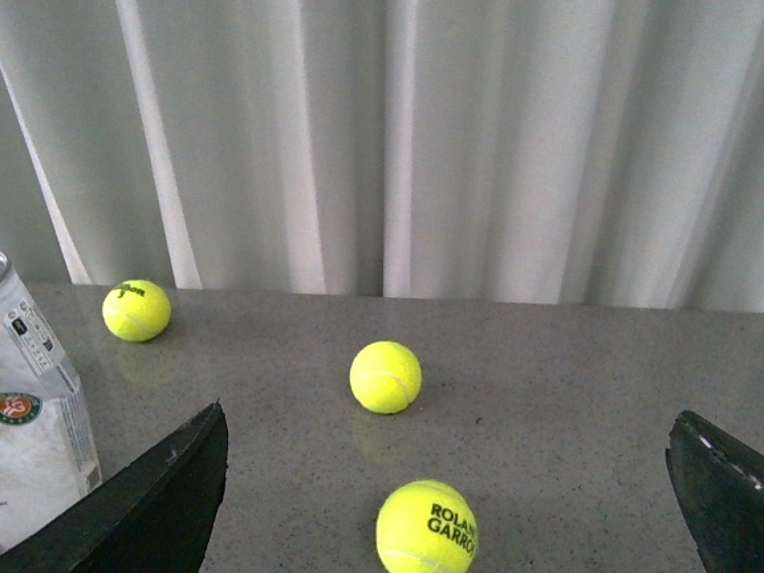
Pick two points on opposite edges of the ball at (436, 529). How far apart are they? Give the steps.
Physical span ≈ 6.7 cm
Endpoints: (380, 558), (471, 512)
Span in the image = √((471 - 380)² + (558 - 512)²) = 102 px
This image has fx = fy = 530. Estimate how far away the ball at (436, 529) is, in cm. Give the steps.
Distance from the camera = focal length · physical span / span in the image = 530 · 6.7 / 102 = 34.8 cm
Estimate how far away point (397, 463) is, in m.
0.460
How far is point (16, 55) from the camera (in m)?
0.560
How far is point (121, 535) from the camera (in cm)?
6.8
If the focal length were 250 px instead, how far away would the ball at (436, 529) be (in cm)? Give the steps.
Distance from the camera = focal length · physical span / span in the image = 250 · 6.7 / 102 = 16.4 cm
